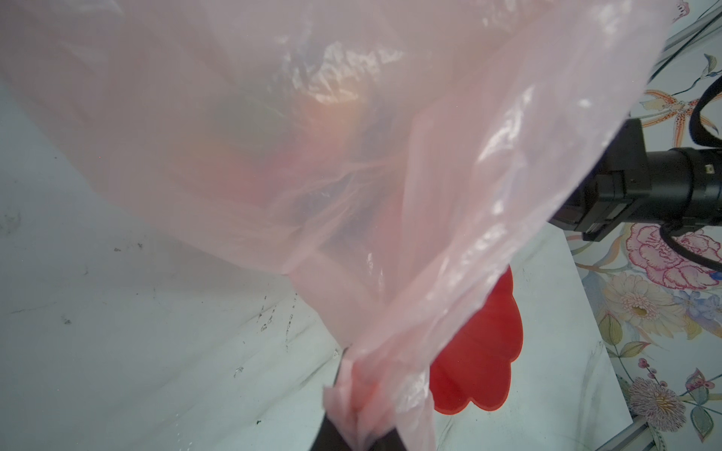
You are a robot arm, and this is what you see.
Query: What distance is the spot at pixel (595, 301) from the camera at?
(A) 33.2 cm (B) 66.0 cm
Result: (B)
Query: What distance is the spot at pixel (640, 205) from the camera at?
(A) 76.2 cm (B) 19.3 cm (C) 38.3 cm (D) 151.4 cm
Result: (B)
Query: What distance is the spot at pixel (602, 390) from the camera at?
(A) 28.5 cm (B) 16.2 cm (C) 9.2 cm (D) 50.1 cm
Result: (D)
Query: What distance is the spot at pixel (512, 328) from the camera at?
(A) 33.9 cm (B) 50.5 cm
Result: (A)
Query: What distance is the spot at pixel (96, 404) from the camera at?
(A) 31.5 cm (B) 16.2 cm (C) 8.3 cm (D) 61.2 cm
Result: (B)
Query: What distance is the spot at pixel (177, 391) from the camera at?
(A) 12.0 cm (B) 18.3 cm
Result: (B)
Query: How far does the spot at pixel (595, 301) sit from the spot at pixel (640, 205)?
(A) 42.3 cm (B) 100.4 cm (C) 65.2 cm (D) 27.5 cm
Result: (C)
